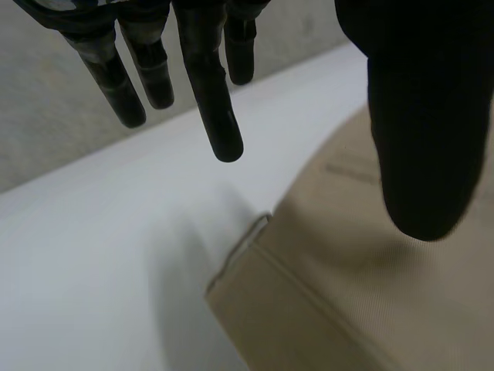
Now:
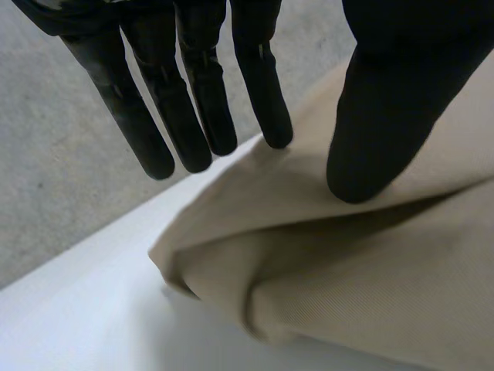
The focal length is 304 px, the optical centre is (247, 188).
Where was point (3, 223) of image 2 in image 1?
[95, 109]
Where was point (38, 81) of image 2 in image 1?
out of view
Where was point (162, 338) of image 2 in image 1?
[195, 198]
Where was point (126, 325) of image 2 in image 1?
[175, 188]
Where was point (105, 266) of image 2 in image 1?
[162, 152]
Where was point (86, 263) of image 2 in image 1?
[149, 148]
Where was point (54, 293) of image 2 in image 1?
[129, 163]
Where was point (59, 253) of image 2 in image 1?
[129, 138]
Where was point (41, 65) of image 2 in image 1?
out of view
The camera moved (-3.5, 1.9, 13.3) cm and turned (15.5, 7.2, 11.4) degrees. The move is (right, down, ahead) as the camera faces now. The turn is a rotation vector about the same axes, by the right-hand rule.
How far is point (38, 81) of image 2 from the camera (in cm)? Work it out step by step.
Same point in image 1: out of view, so can't triangulate
Depth by eye ≈ 41.9 cm
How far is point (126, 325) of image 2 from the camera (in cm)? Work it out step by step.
Same point in image 1: (175, 188)
Lens distortion: small
Without the rotation = (175, 188) rotated by (-15.5, -7.2, -11.4) degrees = (139, 293)
Parallax in y = 293 − 325 = -32 px
Pixels from centre = 293 − 188 = 105 px
Depth = (focal length × move down − pixels from centre × move ahead) / parallax = (304 × 1.9 − 105 × 13.3) / (-32) = (577.6 − 1396.5) / (-32) = -818.9 / (-32) = 25.6 cm
